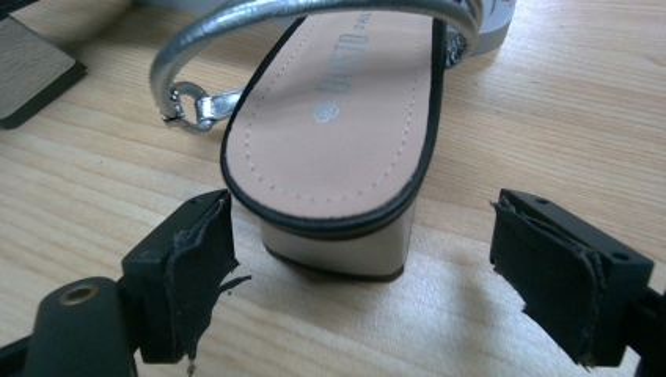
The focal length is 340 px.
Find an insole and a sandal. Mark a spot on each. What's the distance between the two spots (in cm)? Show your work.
Insole: at (327, 135), depth ≈ 8.5 cm
Sandal: at (333, 112), depth ≈ 8.8 cm
Offset in the image plane ≈ 0.7 cm
Depth offset = 8.8 - 8.5 = 0.3 cm
Total distance = sqrt(offset in the image plane^2 + depth offset^2) = sqrt(0.7^2 + 0.3^2) = 0.8 cm
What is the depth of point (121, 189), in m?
0.144
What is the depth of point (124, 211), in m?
0.138
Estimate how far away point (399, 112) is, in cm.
8.5
